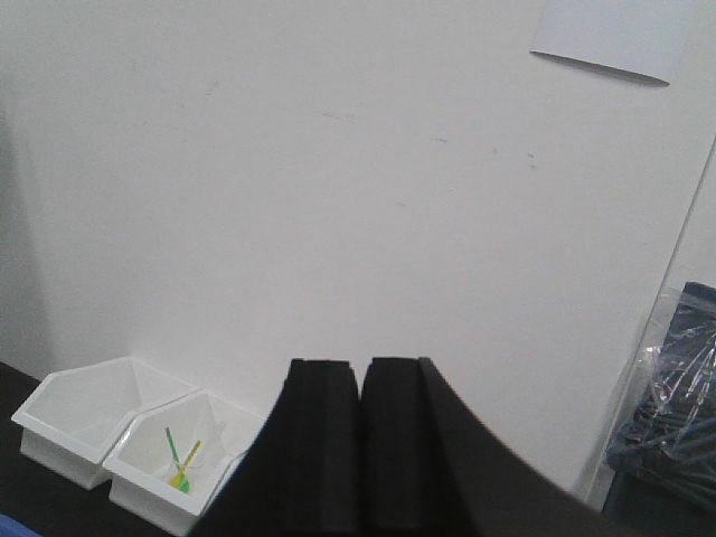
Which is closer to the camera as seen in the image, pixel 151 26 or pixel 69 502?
pixel 69 502

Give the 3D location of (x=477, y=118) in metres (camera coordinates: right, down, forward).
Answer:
(0.191, -0.219, 0.901)

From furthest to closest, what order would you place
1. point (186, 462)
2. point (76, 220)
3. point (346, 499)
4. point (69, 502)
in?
point (76, 220) > point (186, 462) > point (69, 502) > point (346, 499)

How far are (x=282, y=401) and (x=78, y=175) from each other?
1.112m

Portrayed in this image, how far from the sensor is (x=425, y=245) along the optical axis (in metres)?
0.914

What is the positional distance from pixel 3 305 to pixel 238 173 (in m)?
0.548

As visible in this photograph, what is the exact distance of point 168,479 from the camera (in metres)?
0.862

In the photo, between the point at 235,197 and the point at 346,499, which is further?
the point at 235,197

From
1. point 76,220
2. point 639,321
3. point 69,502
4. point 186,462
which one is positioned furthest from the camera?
point 76,220

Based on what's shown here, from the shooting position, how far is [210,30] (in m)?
1.010

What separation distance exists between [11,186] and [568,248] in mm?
1042

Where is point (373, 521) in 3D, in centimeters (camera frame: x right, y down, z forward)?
(0.2, 3.5, 7.3)

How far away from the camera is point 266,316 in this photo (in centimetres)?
97.1

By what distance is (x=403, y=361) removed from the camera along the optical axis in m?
0.111

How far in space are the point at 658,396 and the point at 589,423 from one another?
0.404ft

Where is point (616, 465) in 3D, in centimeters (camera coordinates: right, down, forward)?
(34.6, 28.7, 75.3)

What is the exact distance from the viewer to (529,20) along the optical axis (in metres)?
0.886

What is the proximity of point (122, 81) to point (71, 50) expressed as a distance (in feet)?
0.433

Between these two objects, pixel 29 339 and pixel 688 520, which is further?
pixel 29 339

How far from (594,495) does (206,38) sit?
0.991 m

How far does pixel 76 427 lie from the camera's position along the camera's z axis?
0.937 meters

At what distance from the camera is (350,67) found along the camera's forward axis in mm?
949

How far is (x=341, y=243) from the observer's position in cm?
94.5
